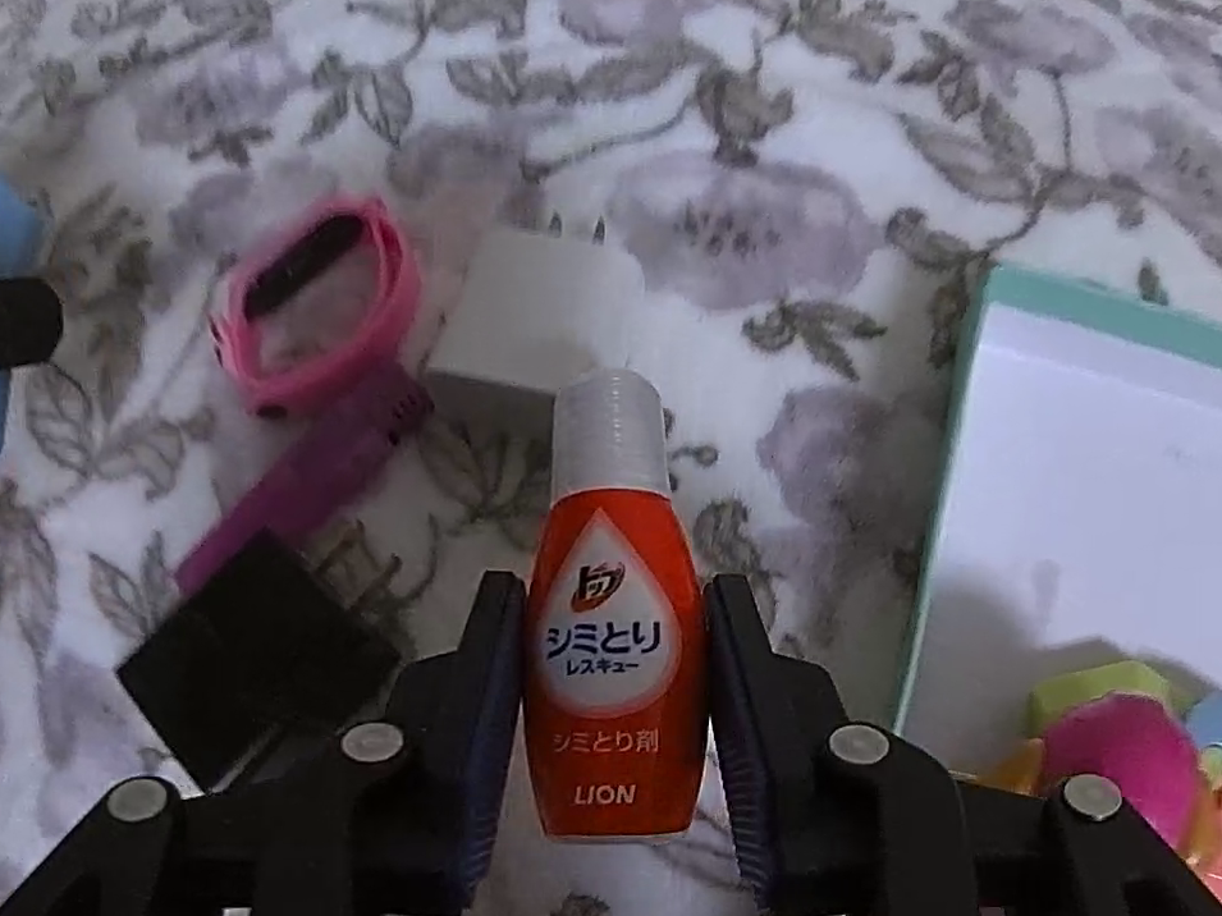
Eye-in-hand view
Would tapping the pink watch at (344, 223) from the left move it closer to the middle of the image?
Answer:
Yes.
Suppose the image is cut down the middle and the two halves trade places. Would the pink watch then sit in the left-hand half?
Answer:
No.
